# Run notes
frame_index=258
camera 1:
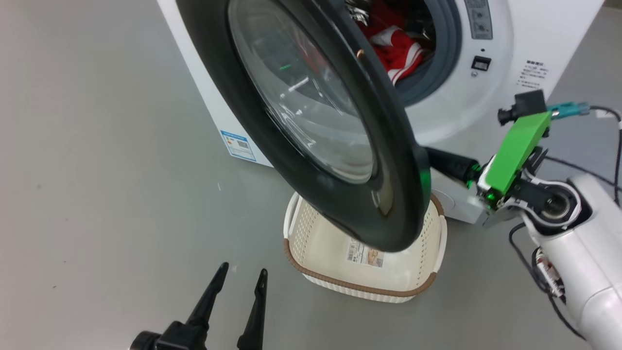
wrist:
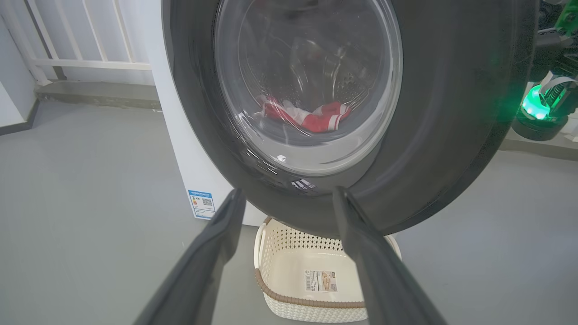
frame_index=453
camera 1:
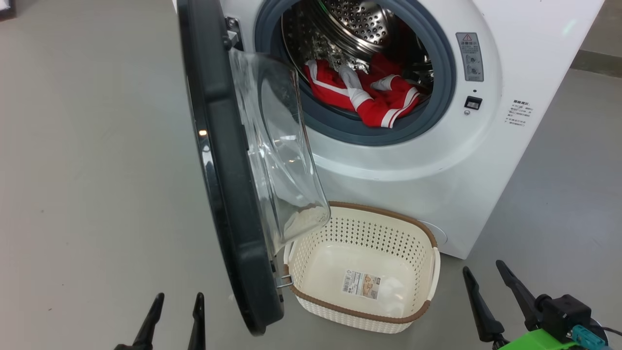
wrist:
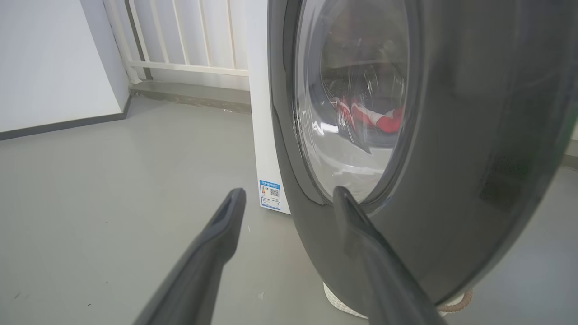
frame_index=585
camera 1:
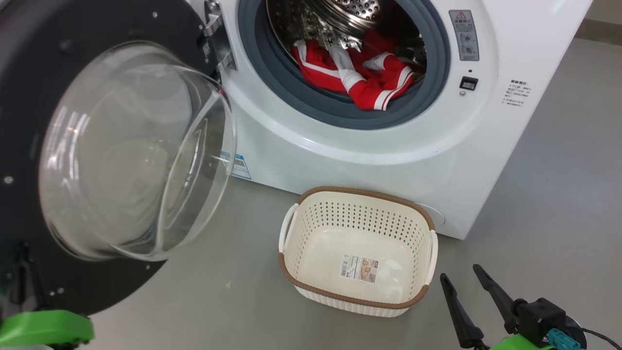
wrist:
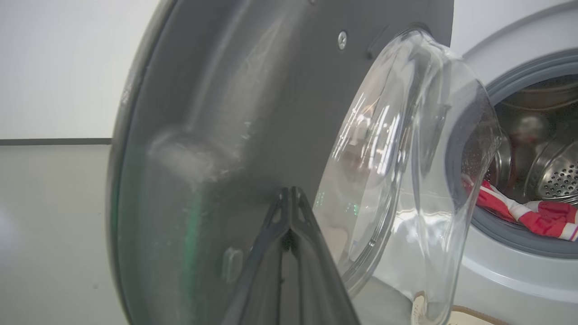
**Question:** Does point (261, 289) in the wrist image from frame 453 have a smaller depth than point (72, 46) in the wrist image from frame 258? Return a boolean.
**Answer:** true

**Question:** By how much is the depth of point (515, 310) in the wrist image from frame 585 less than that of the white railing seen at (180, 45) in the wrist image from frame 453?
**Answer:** 91.3 cm

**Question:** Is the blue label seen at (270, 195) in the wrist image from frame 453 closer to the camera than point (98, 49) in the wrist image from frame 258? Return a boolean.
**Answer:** true

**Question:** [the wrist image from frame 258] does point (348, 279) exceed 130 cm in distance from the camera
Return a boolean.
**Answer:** false

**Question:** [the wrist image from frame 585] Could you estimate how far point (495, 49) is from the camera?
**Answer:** 32.9 cm

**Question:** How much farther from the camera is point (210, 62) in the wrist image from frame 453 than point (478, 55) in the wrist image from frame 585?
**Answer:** 97.8 cm

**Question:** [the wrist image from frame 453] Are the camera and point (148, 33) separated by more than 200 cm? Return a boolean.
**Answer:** false

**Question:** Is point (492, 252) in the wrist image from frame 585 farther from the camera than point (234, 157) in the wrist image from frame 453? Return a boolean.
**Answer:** false

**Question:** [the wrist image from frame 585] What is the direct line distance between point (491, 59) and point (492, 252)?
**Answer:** 36.0 cm

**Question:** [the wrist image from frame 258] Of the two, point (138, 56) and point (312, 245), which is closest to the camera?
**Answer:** point (312, 245)

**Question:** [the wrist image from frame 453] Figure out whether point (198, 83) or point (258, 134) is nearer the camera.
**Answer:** point (258, 134)

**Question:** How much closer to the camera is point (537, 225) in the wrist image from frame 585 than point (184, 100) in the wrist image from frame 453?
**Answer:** 105.3 cm

